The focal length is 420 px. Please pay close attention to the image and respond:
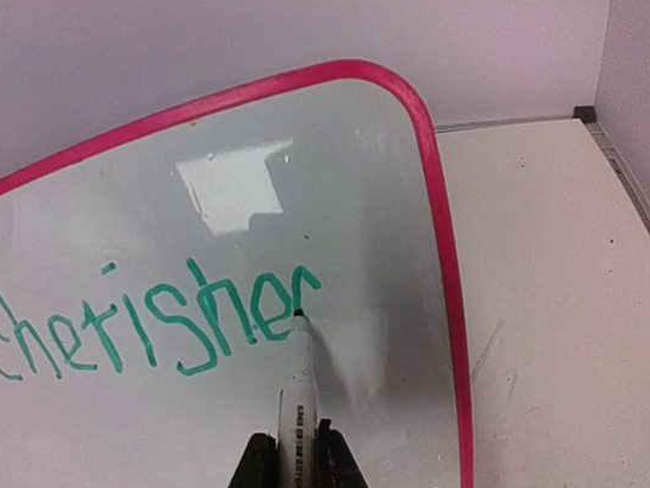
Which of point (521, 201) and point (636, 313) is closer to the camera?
point (636, 313)

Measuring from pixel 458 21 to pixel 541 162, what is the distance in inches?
7.28

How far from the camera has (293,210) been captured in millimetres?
124

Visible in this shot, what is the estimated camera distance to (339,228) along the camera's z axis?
124 mm

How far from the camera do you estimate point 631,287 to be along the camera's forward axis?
0.30m

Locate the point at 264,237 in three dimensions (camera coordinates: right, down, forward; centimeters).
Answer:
(-1.8, -0.2, 12.7)

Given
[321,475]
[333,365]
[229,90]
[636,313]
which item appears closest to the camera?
[321,475]

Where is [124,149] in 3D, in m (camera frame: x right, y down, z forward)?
(-0.064, -0.030, 0.120)

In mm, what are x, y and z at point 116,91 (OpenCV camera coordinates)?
(-281, -209, 493)

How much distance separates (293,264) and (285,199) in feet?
0.07

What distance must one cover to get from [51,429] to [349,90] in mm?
197

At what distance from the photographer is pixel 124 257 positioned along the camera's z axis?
131 millimetres

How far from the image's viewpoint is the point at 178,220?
127 mm

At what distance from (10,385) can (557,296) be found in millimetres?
388

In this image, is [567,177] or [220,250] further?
[567,177]

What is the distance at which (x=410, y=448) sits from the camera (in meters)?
0.15

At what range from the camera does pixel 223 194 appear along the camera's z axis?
0.12 m

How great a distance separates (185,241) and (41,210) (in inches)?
2.33

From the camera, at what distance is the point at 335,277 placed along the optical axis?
0.13 m

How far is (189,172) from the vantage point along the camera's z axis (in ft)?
0.40

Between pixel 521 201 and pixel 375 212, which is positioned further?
pixel 521 201

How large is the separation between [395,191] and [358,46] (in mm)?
393

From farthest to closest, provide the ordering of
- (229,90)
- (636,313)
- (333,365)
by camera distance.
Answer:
(636,313), (333,365), (229,90)
